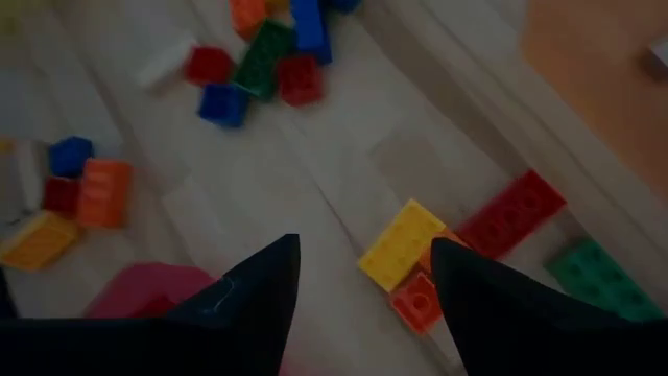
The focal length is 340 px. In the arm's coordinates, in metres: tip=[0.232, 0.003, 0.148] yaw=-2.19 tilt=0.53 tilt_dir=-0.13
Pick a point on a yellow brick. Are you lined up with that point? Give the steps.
Yellow brick: at (401, 243)
Where the gripper would land: (403, 235)
Gap right in the image ~ -0.001 m
Gap up in the image ~ -0.006 m
Image right, in the arm's axes = (cos(yaw), sin(yaw)) = (cos(-2.19), sin(-2.19)) = (-0.580, -0.814)
Image up, in the arm's axes = (-sin(yaw), cos(yaw)) = (0.814, -0.580)
Move = gap right * image right + gap up * image up = -0.001 * (-0.580, -0.814) + (-0.006) * (0.814, -0.580) = (-0.004, 0.004) m
New position = tip + move = (0.232, 0.003) + (-0.004, 0.004) = (0.228, 0.007) m
Length of the move = sqrt((-0.004)**2 + 0.004**2) = 0.006 m
Lined up (within 0.02 m)? 0.006 < 0.02, so yes
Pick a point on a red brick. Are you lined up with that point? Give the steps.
Red brick: at (511, 213)
Where the gripper would land: (403, 235)
Gap right in the image ~ 0.073 m
Gap up in the image ~ 0.016 m
Image right, in the arm's axes = (cos(yaw), sin(yaw)) = (cos(-2.19), sin(-2.19)) = (-0.580, -0.814)
Image up, in the arm's axes = (-sin(yaw), cos(yaw)) = (0.814, -0.580)
Move = gap right * image right + gap up * image up = 0.073 * (-0.580, -0.814) + 0.016 * (0.814, -0.580) = (-0.029, -0.069) m
New position = tip + move = (0.232, 0.003) + (-0.029, -0.069) = (0.203, -0.066) m
Length of the move = sqrt((-0.029)**2 + (-0.069)**2) = 0.075 m
Lined up (within 0.02 m)? 0.075 >= 0.02, so no
